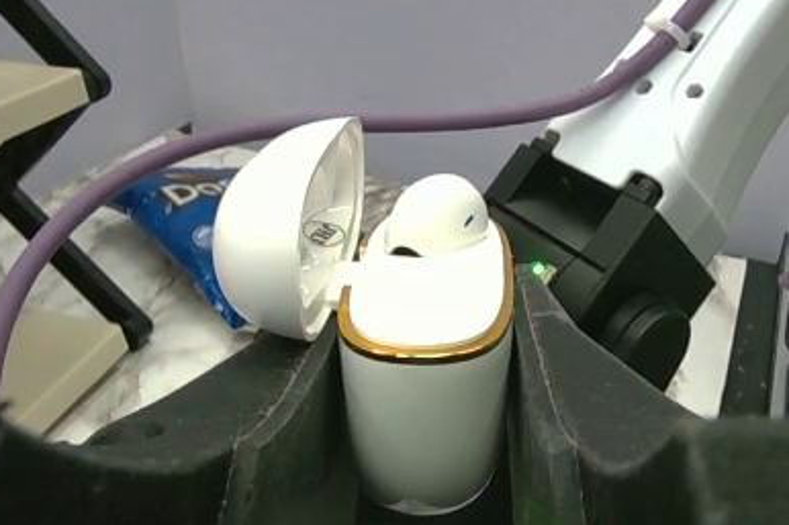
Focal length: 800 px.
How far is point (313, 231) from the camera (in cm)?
11.4
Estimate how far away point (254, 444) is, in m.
0.069
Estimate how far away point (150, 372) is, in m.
0.601
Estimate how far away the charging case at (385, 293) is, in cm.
10.7
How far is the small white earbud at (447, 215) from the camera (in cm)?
12.2
